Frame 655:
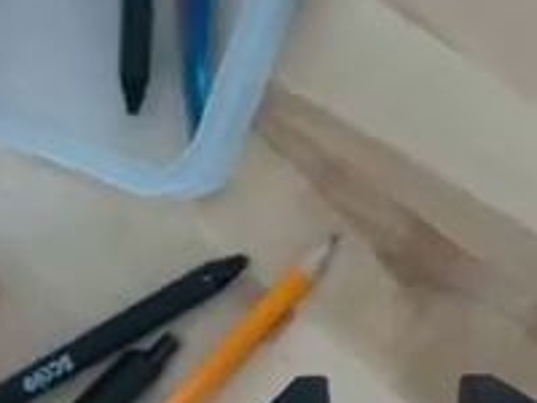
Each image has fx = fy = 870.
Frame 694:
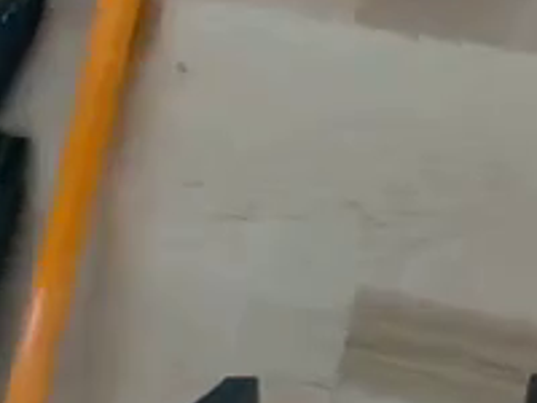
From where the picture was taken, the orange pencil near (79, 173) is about 0.16 metres away.
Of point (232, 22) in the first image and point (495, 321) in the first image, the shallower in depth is point (495, 321) in the first image.
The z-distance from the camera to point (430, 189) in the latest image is 0.15 metres.
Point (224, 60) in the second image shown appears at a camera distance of 0.16 metres.
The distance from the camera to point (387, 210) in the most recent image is 0.15 metres.
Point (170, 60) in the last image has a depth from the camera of 0.16 metres.
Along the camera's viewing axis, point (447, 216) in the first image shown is 0.25 metres out.
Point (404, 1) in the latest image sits 0.15 metres from the camera.
